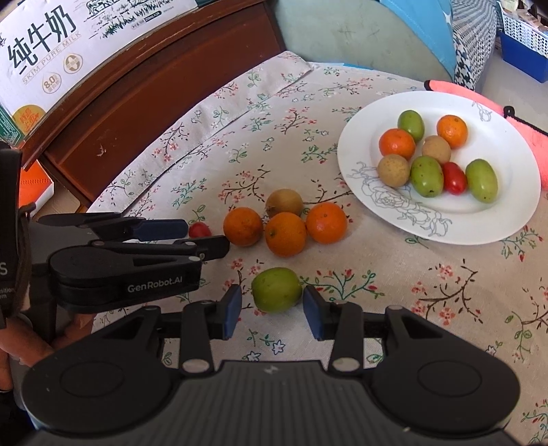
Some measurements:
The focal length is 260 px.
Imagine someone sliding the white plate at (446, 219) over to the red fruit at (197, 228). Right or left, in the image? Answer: Left.
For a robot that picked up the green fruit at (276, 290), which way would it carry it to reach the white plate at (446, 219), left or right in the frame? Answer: Right.
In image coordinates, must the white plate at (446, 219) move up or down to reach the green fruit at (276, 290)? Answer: Down.
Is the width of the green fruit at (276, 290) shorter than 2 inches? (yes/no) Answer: Yes.
